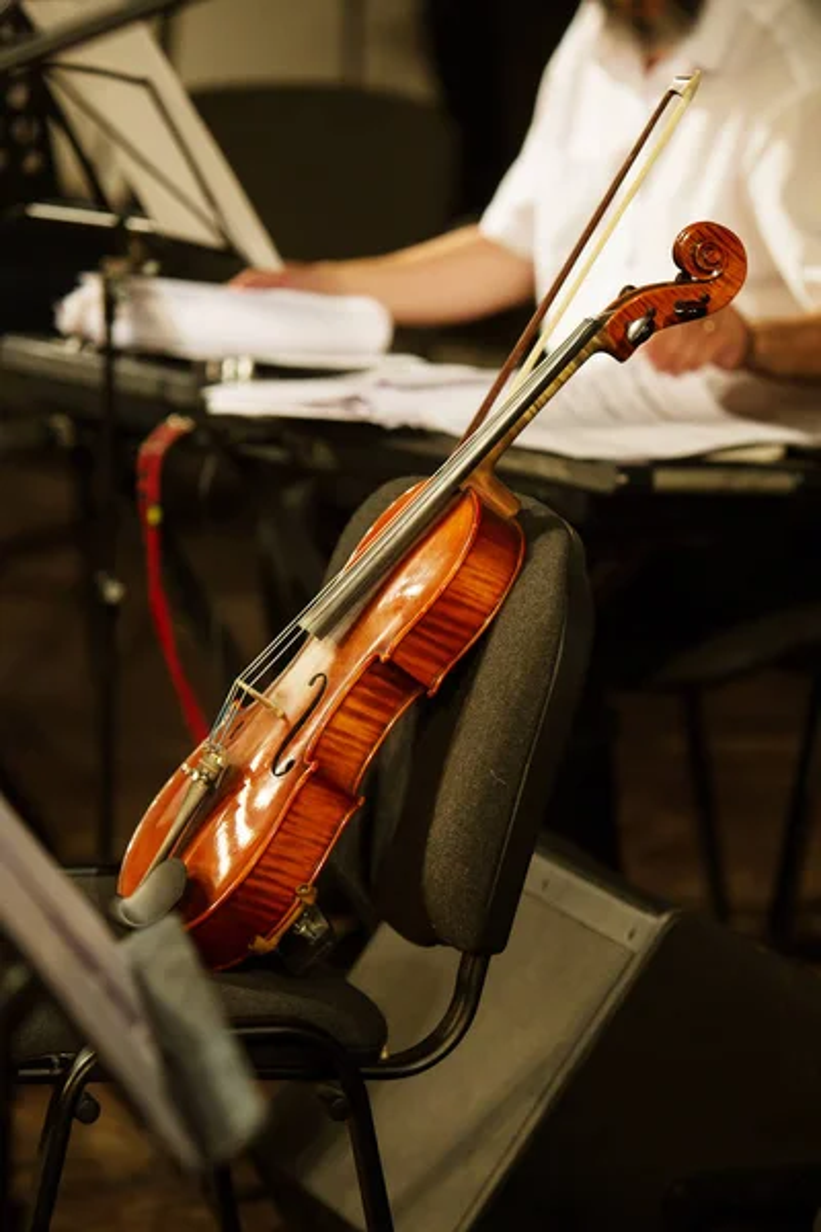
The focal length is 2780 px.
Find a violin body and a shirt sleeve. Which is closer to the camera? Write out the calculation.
Violin body: at (368, 653), depth ≈ 180.0 cm
Shirt sleeve: at (520, 189), depth ≈ 284.6 cm
Depths: 180.0 < 284.6
Closer: violin body
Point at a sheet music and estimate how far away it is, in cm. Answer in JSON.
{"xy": [232, 323], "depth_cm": 257.2}
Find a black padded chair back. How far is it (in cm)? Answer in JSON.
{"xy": [475, 754], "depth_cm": 180.8}
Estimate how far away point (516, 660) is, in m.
1.802
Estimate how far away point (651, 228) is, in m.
2.497
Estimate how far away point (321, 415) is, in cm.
230.7
